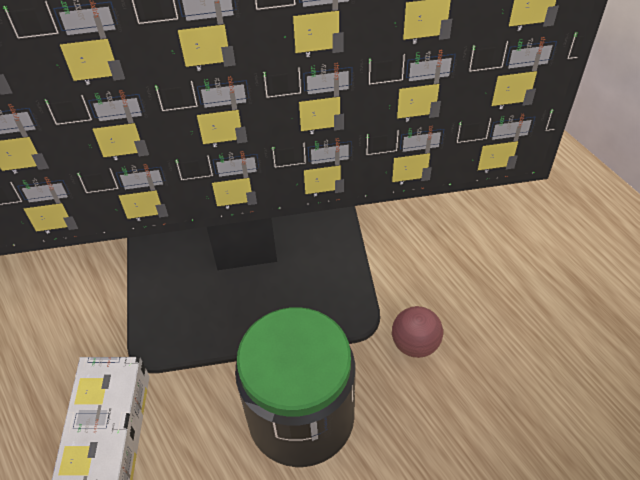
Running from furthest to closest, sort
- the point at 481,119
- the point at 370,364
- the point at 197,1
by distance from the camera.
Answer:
the point at 370,364, the point at 481,119, the point at 197,1

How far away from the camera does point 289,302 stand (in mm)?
647

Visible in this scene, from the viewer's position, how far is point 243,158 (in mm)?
544

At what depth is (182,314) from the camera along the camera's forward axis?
64.3 cm

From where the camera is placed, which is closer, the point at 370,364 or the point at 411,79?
the point at 411,79

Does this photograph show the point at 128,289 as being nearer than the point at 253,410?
No

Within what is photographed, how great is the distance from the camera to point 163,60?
462 millimetres

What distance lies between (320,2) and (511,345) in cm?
33.8

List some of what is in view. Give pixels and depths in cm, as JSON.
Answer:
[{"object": "monitor", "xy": [266, 141], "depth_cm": 53.3}]

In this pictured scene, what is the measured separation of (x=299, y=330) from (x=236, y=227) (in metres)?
0.141

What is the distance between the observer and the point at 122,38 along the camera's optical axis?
0.444 m

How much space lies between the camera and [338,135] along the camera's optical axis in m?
0.540

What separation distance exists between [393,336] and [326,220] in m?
0.146

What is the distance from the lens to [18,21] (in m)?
0.424

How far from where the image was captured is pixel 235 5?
0.438 meters

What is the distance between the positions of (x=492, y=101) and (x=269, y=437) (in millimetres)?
292

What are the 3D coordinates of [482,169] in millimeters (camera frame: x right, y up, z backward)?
(132, 57, -597)

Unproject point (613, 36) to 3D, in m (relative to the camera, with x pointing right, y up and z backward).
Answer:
(0.331, 0.229, -0.828)
